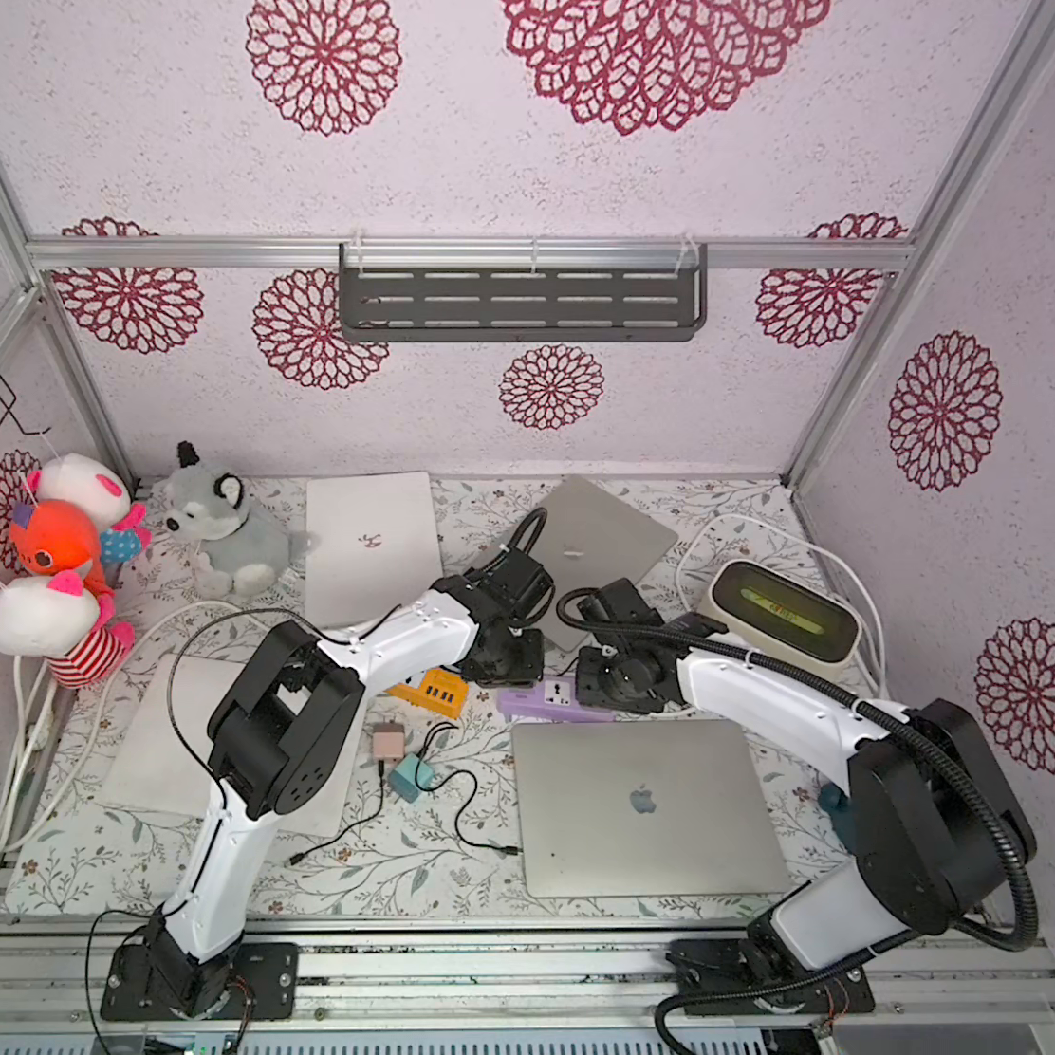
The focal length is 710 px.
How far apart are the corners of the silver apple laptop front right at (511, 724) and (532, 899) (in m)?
0.216
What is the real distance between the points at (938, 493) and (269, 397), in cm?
98.3
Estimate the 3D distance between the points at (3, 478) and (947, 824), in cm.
104.9
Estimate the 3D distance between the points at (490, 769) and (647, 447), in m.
0.651
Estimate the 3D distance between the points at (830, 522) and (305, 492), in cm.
89.4
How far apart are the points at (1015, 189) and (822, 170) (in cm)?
20.6
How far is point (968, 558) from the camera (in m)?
0.898
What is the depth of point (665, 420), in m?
1.196
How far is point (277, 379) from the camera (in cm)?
112.2
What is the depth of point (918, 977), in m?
0.771
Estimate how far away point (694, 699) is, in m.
0.628
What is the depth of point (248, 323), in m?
1.046
